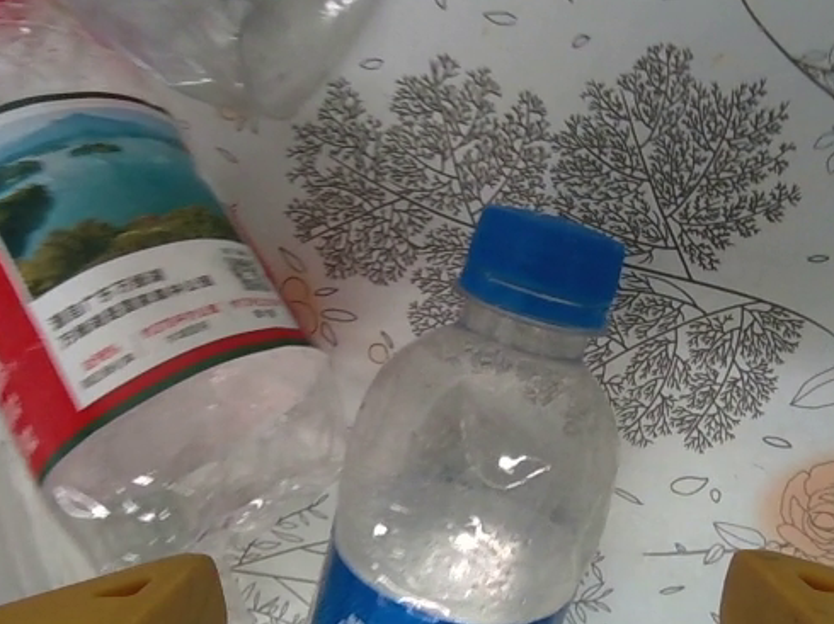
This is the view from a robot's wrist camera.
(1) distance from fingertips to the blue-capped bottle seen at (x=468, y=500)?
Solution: That's about 2.7 cm.
